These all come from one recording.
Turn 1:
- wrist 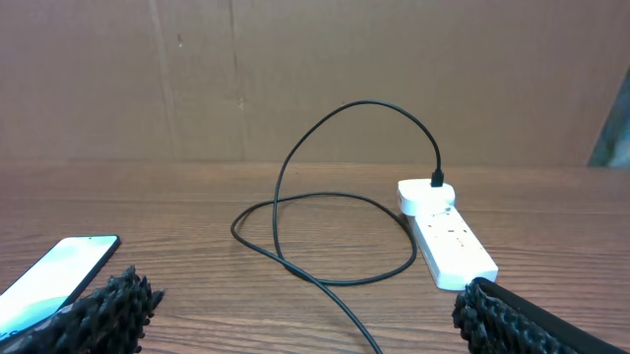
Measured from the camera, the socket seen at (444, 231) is 38.6cm away.
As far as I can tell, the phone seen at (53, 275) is 35.2cm from the camera.
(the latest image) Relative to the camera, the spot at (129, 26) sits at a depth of 55.9cm.
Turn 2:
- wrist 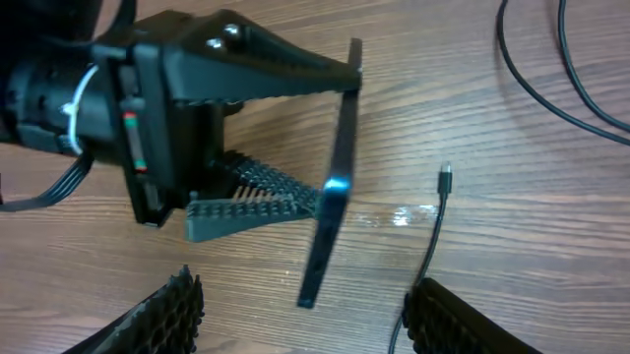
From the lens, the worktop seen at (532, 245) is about 28.3cm away.
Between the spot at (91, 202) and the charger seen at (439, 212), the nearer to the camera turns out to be the charger seen at (439, 212).
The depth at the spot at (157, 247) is 40.5cm.
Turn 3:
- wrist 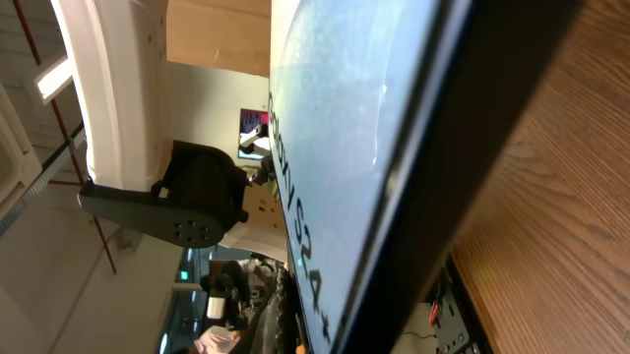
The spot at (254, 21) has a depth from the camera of 74.0cm.
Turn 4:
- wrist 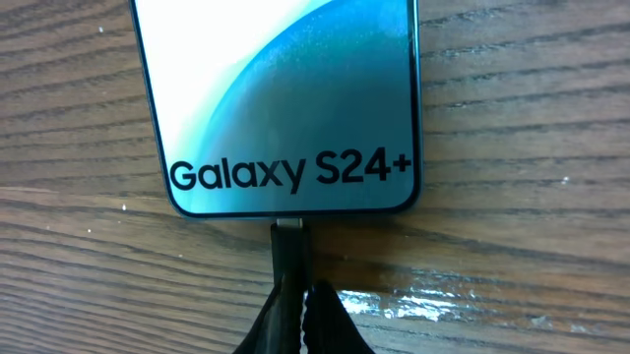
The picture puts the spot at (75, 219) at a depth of 11.8cm.
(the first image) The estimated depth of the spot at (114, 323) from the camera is 7.6cm.
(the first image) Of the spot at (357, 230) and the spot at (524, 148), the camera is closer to the spot at (357, 230).
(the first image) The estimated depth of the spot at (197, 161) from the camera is 65.8cm.
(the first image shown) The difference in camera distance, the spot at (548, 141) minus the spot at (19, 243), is 16.9cm.
